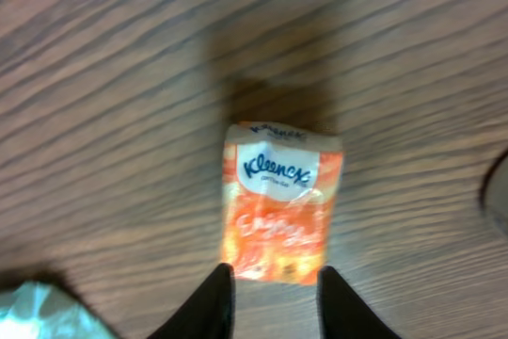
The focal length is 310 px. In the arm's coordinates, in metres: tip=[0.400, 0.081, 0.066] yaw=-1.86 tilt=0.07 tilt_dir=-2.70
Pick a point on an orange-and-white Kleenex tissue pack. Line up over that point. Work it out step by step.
Orange-and-white Kleenex tissue pack: pixel (283, 160)
Where the gripper would land: (276, 222)
Error right in the picture ≈ 0.003 m
Error up in the picture ≈ 0.024 m
Picture right, in the arm's axes = (cos(yaw), sin(yaw)) = (cos(-1.86), sin(-1.86)) = (-0.285, -0.958)
Picture up, in the arm's axes = (-sin(yaw), cos(yaw)) = (0.958, -0.285)
Move = error right * picture right + error up * picture up = 0.003 * (-0.285, -0.958) + 0.024 * (0.958, -0.285) = (0.022, -0.010) m
Goal = tip + move = (0.400, 0.081) + (0.022, -0.010) = (0.422, 0.071) m
Distance to move = sqrt(0.022^2 + (-0.010)^2) = 0.024 m
Lined up before the move (within 0.02 m)? 0.024 >= 0.02, so no
